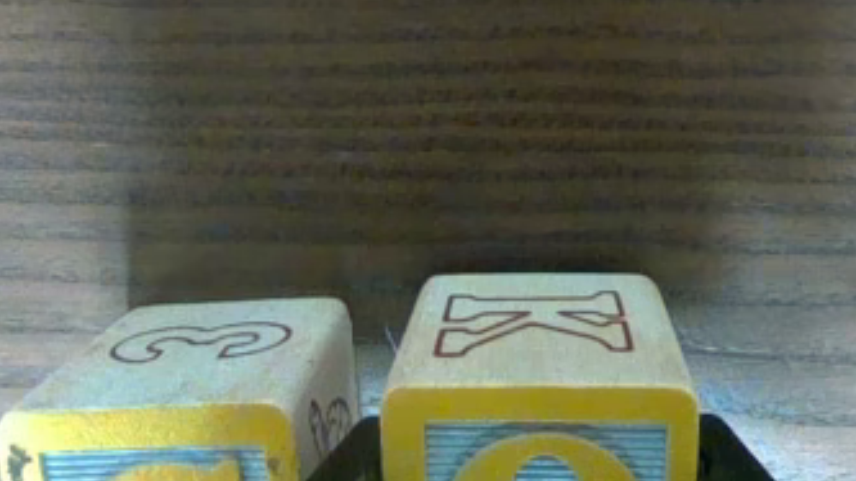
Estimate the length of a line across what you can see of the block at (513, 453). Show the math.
Physical size ≈ 2.8 cm
Opposite edges: (384, 453), (695, 453)
Apparent size = 695 − 384 = 311 px
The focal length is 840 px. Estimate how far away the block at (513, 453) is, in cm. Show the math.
Depth = focal length × physical size ÷ apparent size = 840 × 2.8 ÷ 311 = 7.6 cm
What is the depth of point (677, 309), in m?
0.111
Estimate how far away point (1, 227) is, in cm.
10.8
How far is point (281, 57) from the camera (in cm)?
10.4
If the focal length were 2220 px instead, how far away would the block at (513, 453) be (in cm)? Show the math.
Depth = focal length × physical size ÷ apparent size = 2220 × 2.8 ÷ 311 = 20.0 cm
